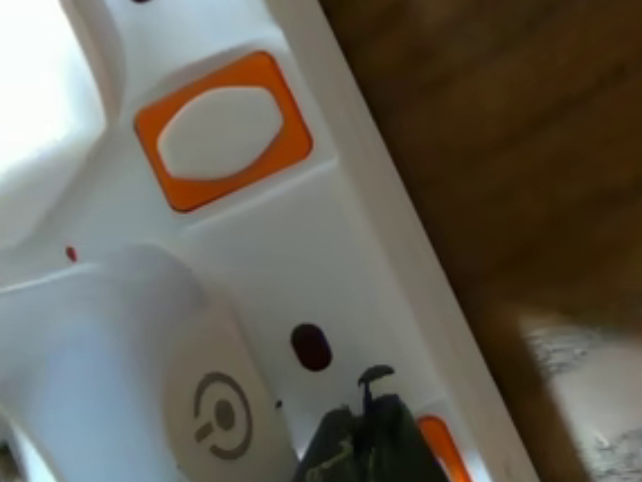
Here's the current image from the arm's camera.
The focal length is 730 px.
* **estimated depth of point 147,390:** 7.5 cm.
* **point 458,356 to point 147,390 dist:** 4.9 cm.
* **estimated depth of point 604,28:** 9.5 cm.
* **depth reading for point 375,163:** 10.6 cm.
